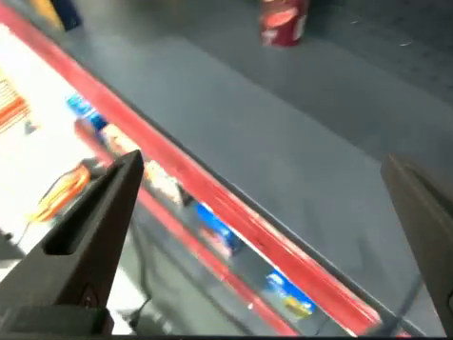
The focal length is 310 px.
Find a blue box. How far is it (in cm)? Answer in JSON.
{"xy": [299, 304], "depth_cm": 55.9}
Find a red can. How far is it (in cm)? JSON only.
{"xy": [280, 23], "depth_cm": 42.5}
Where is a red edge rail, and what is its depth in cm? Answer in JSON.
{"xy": [352, 313], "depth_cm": 29.3}
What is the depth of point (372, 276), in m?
0.29
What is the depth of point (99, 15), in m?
0.51
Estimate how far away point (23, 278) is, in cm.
6.8
